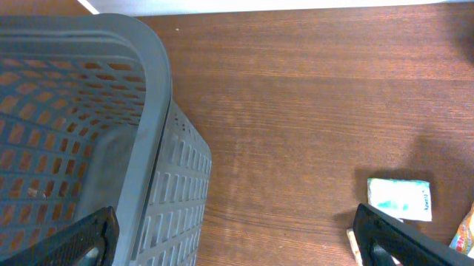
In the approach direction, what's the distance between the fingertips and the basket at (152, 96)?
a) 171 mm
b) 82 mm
b)
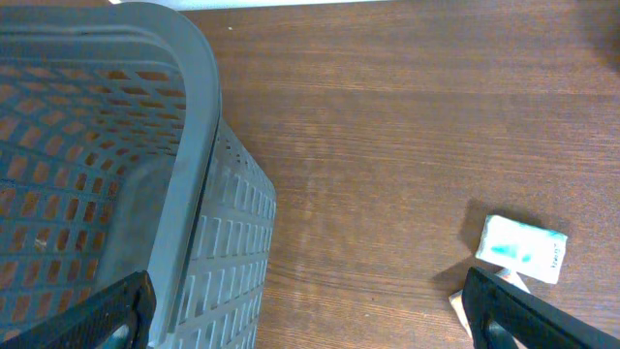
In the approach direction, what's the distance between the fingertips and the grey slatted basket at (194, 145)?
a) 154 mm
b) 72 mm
b)
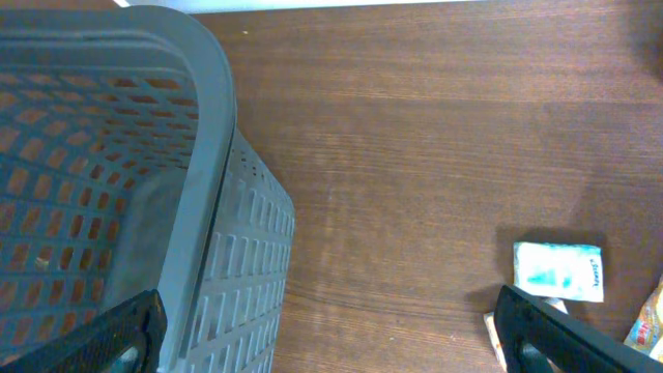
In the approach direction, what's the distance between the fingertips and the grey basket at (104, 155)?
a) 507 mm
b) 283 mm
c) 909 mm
b)
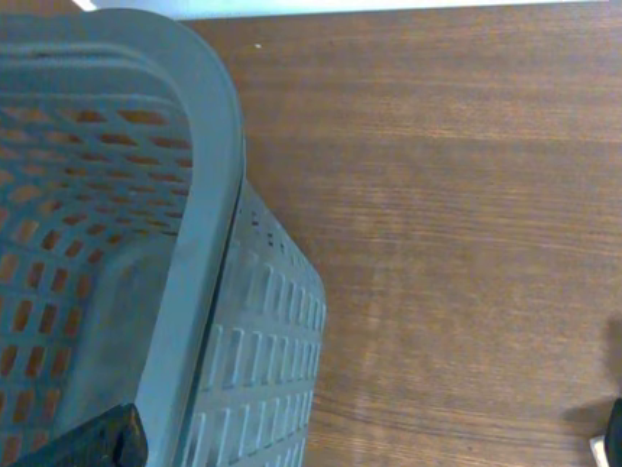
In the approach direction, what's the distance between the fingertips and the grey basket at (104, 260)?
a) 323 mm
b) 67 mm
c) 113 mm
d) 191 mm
a)
